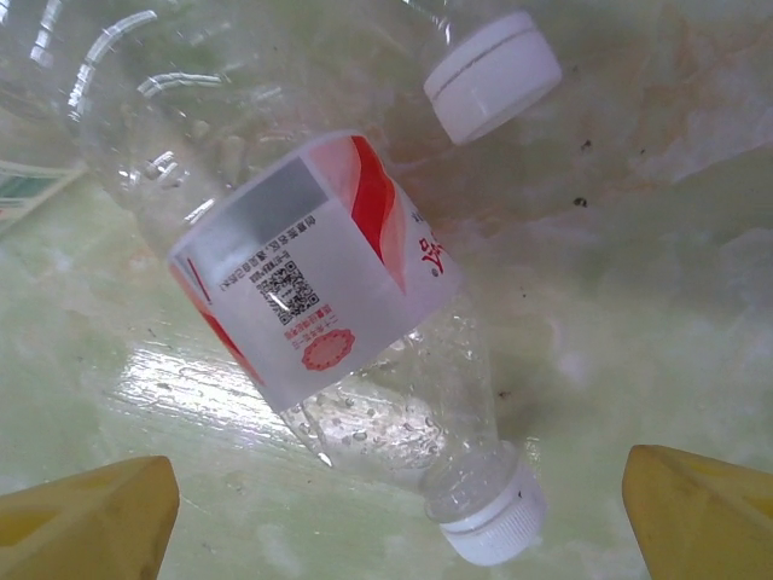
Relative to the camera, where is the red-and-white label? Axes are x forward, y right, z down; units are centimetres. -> 10.4, -1.6, -0.5
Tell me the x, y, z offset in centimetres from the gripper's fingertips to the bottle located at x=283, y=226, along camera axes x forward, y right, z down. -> 1.1, -2.5, -5.1
